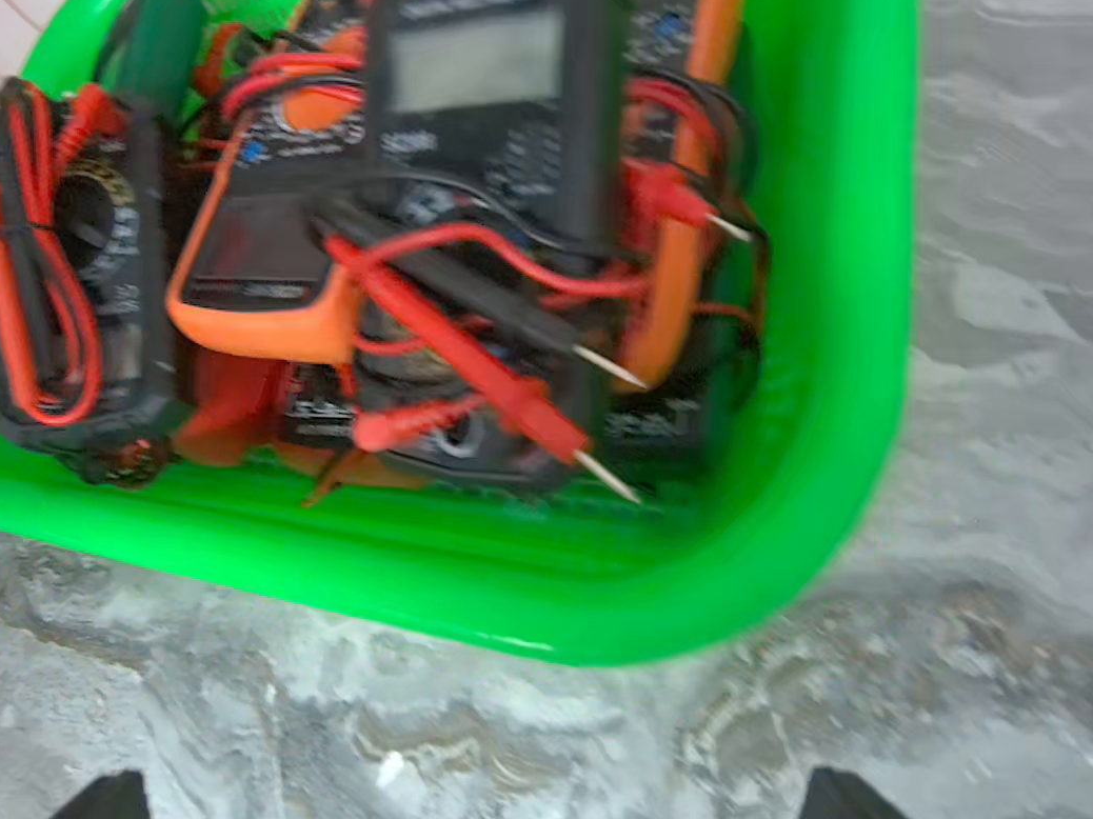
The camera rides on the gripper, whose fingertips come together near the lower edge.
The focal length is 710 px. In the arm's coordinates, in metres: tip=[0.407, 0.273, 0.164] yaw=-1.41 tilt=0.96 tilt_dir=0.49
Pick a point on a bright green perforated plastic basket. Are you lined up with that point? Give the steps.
Bright green perforated plastic basket: at (579, 578)
Going straight down, the gripper lands at: (688, 781)
Error right in the picture ≈ -0.003 m
Error up in the picture ≈ 0.042 m
Picture right, in the arm's axes = (cos(yaw), sin(yaw)) = (cos(-1.41), sin(-1.41)) = (0.160, -0.987)
Picture up, in the arm's axes = (-sin(yaw), cos(yaw)) = (0.987, 0.160)
Move = error right × picture right + error up × picture up = -0.003 × (0.160, -0.987) + 0.042 × (0.987, 0.160) = (0.041, 0.010) m
Target = tip + move = (0.407, 0.273) + (0.041, 0.010) = (0.448, 0.283) m
Distance to move = √(0.041² + 0.010²) = 0.042 m
Lined up (within 0.02 m)? 0.042 ≥ 0.02, so no
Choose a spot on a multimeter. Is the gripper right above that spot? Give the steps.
Multimeter: at (263, 298)
Going straight down, the gripper lands at: (688, 781)
Error right in the picture ≈ -0.094 m
Error up in the picture ≈ 0.127 m
Picture right, in the arm's axes = (cos(yaw), sin(yaw)) = (cos(-1.41), sin(-1.41)) = (0.160, -0.987)
Picture up, in the arm's axes = (-sin(yaw), cos(yaw)) = (0.987, 0.160)
Move = error right × picture right + error up × picture up = -0.094 × (0.160, -0.987) + 0.127 × (0.987, 0.160) = (0.110, 0.113) m
Target = tip + move = (0.407, 0.273) + (0.110, 0.113) = (0.517, 0.386) m
Distance to move = √(0.110² + 0.113²) = 0.158 m
Lined up (within 0.02 m)? 0.158 ≥ 0.02, so no
